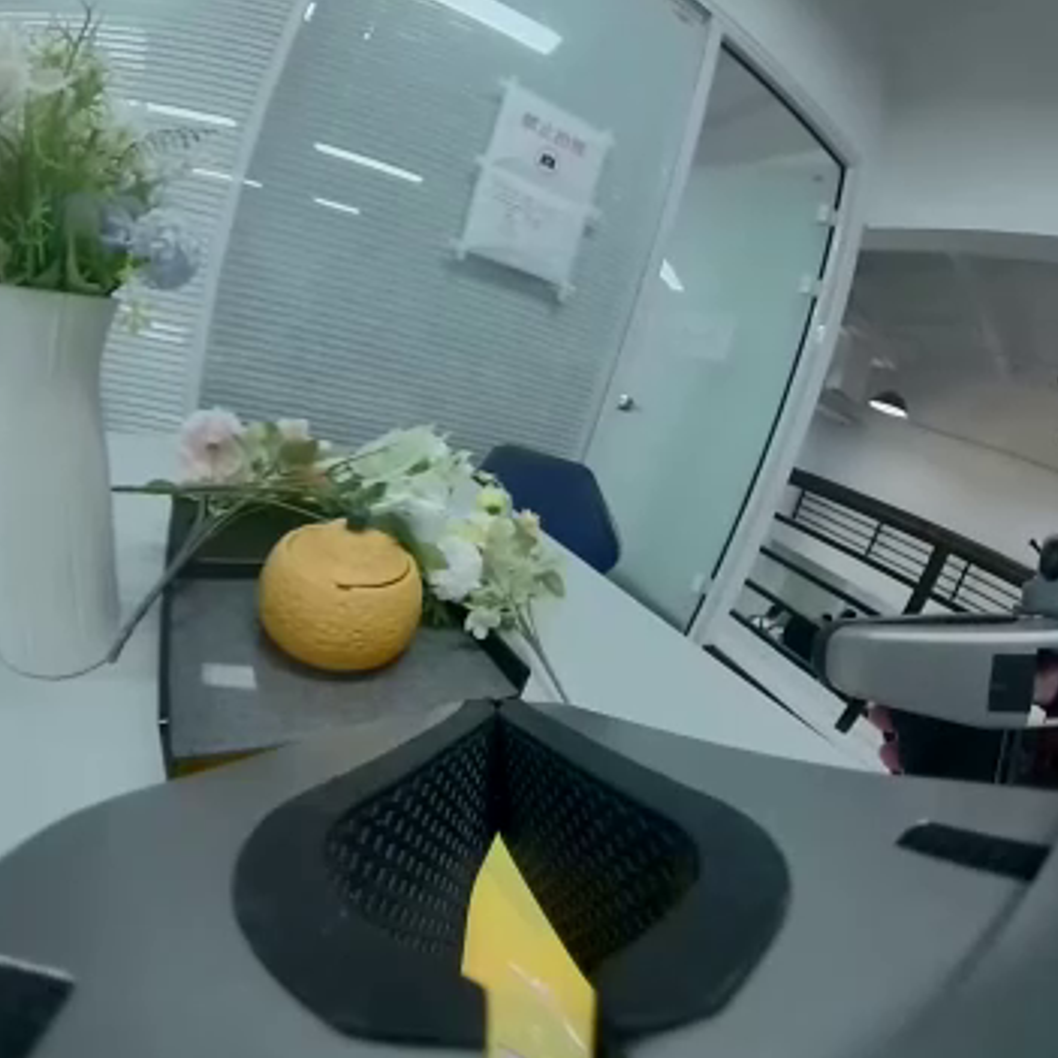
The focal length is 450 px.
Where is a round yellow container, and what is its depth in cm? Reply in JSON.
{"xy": [342, 598], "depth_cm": 22.4}
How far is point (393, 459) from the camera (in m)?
0.326
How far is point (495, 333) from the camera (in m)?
1.175
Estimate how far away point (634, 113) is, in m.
1.085
